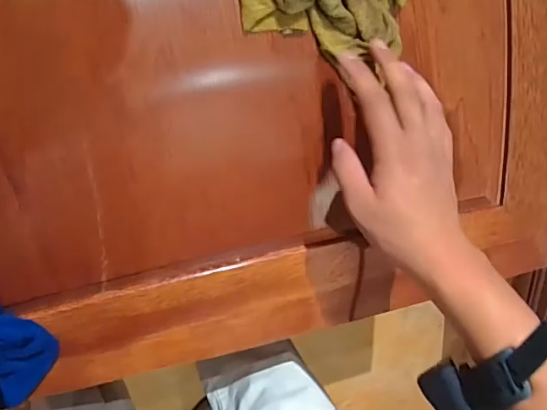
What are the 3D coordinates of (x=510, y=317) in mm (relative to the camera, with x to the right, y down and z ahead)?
(159, 67, 314)

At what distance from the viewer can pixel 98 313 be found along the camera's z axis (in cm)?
42.7

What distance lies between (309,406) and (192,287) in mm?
246

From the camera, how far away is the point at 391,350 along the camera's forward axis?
50.77 inches

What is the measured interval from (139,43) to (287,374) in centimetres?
43.8

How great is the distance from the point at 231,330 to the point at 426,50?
30.7 cm

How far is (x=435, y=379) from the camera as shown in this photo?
34.6 cm

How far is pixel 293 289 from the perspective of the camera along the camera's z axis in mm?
475

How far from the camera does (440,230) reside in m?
0.338

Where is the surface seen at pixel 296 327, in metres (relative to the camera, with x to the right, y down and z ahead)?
(0.022, 0.117, 0.493)

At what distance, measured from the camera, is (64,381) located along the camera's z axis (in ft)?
1.497

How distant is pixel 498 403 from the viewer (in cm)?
29.6

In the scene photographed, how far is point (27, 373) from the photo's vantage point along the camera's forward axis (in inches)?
16.27

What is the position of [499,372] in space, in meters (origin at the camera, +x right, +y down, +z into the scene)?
(0.148, 0.100, 0.299)

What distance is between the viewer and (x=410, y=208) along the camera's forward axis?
1.115 feet
